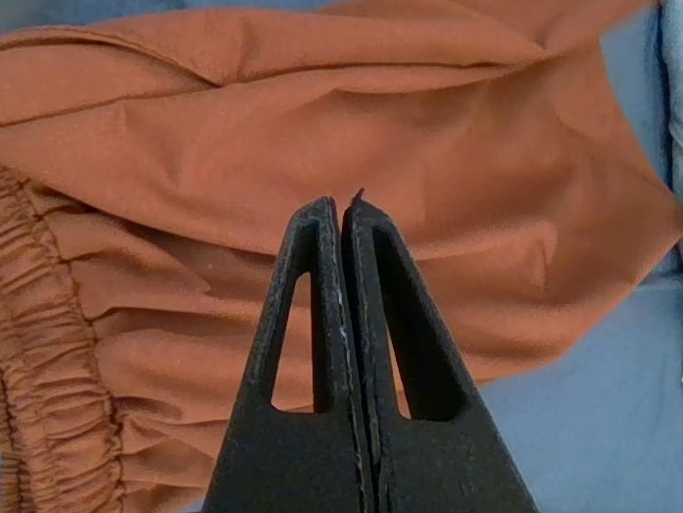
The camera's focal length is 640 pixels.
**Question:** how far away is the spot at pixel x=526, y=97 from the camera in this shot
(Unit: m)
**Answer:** 0.420

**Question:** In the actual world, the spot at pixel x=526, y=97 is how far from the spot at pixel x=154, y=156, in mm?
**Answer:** 250

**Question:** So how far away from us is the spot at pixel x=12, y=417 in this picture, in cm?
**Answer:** 26.3

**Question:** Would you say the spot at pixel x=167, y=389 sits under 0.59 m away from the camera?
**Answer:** Yes

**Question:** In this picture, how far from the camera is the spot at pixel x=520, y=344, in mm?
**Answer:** 364

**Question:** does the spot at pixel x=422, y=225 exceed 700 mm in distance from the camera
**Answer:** No

